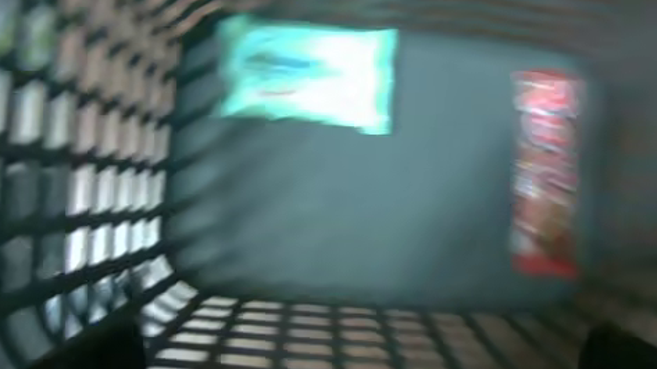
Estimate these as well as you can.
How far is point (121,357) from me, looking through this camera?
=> about 0.091 m
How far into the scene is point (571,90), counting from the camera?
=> about 0.388 m
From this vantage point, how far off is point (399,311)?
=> about 0.366 m
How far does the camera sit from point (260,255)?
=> about 0.378 m
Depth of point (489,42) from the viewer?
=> about 0.377 m
